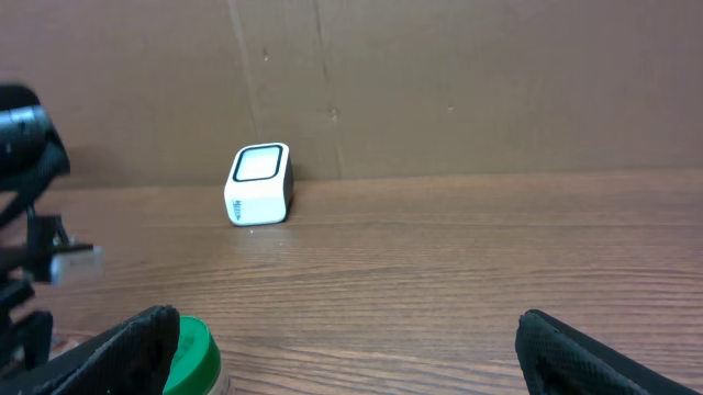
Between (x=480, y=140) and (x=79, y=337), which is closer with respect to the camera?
(x=79, y=337)

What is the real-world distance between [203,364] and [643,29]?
2.072 feet

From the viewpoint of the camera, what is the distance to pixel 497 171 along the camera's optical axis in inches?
23.38

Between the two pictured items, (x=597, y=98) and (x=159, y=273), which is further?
(x=597, y=98)

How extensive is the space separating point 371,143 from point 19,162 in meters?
0.472

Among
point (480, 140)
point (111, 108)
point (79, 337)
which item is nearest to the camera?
point (79, 337)

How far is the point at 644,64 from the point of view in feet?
1.590

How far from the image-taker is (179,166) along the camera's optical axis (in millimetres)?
727

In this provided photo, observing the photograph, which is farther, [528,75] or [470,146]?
[470,146]

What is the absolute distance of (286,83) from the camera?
60.2cm

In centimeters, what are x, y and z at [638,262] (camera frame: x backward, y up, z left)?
(-36.5, -6.9, -30.1)

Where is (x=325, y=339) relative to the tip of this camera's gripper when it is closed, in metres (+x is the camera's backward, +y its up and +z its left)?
(-0.231, -0.097, 0.021)

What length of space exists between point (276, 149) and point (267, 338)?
0.320 metres

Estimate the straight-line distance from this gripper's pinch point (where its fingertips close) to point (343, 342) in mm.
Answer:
245

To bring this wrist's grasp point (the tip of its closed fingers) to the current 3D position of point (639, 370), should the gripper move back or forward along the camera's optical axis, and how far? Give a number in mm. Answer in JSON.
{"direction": "back", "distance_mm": 33}

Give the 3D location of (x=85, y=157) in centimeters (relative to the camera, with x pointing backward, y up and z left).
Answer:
(-77.1, 8.5, 57.5)

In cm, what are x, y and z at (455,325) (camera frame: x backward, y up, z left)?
(-32.2, -11.7, -9.7)

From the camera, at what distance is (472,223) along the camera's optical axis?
470mm

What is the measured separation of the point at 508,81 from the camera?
0.530 meters

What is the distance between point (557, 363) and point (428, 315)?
0.273 metres

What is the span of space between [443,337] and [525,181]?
34.8 centimetres

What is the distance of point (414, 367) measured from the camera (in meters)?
0.289

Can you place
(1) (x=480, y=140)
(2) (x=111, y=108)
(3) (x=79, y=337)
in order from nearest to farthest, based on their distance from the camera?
1. (3) (x=79, y=337)
2. (1) (x=480, y=140)
3. (2) (x=111, y=108)

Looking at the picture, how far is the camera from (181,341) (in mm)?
233

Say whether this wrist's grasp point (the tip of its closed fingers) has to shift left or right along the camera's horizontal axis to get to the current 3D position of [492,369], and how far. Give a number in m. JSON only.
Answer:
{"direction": "right", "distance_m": 0.114}

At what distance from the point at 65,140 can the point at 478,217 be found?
84.7 centimetres

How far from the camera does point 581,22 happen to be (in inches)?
18.83
